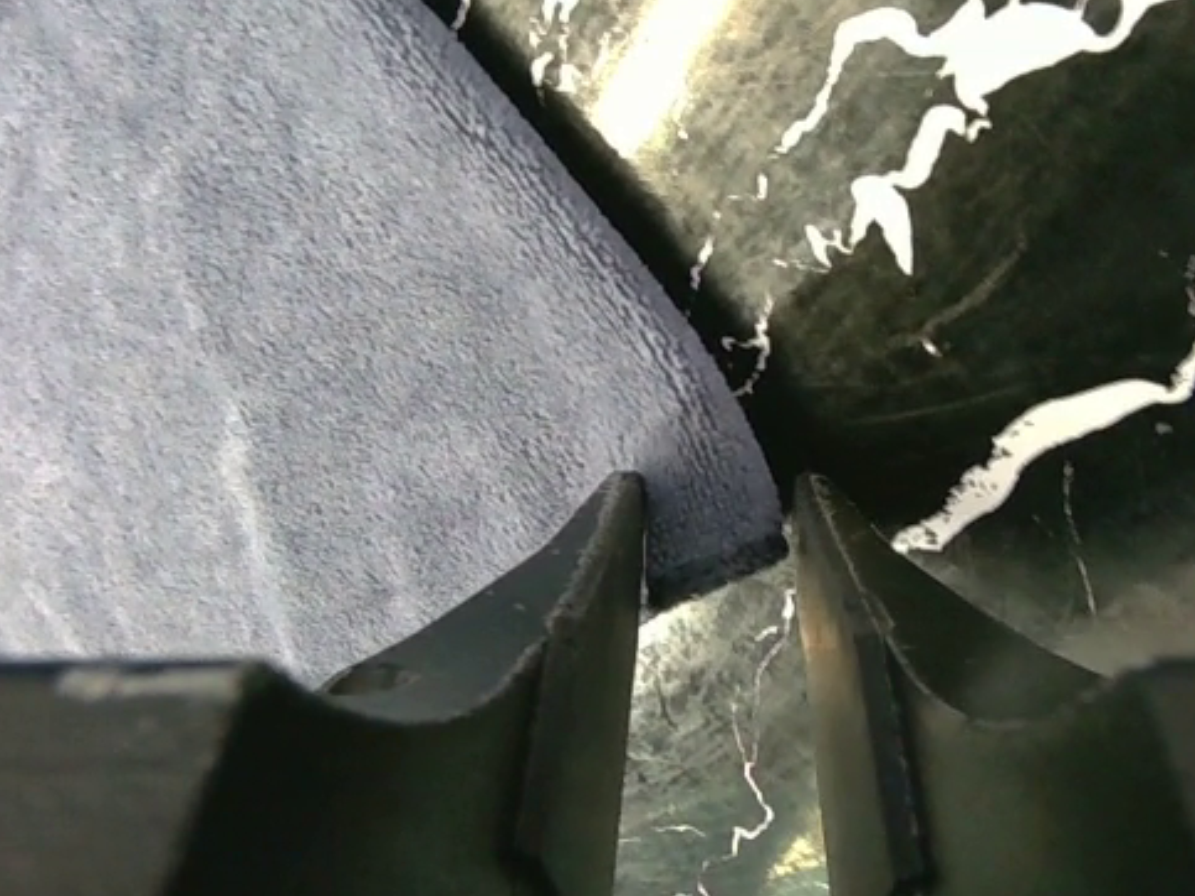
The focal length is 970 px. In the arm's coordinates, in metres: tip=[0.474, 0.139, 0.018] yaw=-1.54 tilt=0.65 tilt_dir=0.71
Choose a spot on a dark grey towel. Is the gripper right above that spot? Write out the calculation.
Dark grey towel: at (290, 342)
Going straight down, the gripper lands at: (718, 491)
Gap right in the picture ≈ -0.092 m
Gap up in the picture ≈ 0.010 m
Picture right, in the arm's axes = (cos(yaw), sin(yaw)) = (cos(-1.54), sin(-1.54)) = (0.031, -1.000)
Picture up, in the arm's axes = (-sin(yaw), cos(yaw)) = (1.000, 0.031)
Move = gap right · picture right + gap up · picture up = -0.092 · (0.031, -1.000) + 0.010 · (1.000, 0.031) = (0.007, 0.092) m
Goal = tip + move = (0.474, 0.139) + (0.007, 0.092) = (0.481, 0.231) m
Distance to move = √(0.007² + 0.092²) = 0.092 m
Lined up (within 0.02 m)? 0.092 ≥ 0.02, so no
